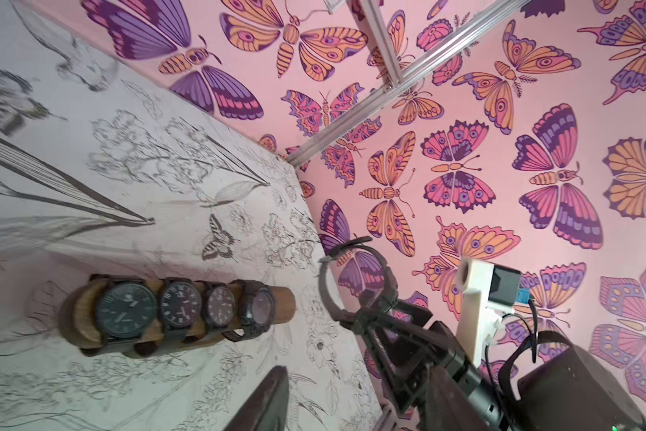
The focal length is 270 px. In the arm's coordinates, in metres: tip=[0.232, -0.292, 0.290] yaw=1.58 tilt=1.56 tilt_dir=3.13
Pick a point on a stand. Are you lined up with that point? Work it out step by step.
Stand: pixel (282, 303)
Where the gripper would land, going straight down: below the picture
Offset right in the picture ≈ 0.087 m
Offset up in the picture ≈ 0.232 m
Picture right, in the arm's axes = (cos(yaw), sin(yaw)) = (cos(1.58), sin(1.58)) = (-0.009, 1.000)
Picture up, in the arm's axes = (-sin(yaw), cos(yaw)) = (-1.000, -0.009)
Move = offset right * picture right + offset up * picture up = 0.087 * (-0.009, 1.000) + 0.232 * (-1.000, -0.009) = (-0.233, 0.085) m
Goal = tip + move = (0.232, -0.292) + (-0.233, 0.085) = (-0.001, -0.207) m
Distance to move = sqrt((-0.233)^2 + 0.085^2) = 0.248 m
Lined up (within 0.02 m)? 0.248 >= 0.02, so no
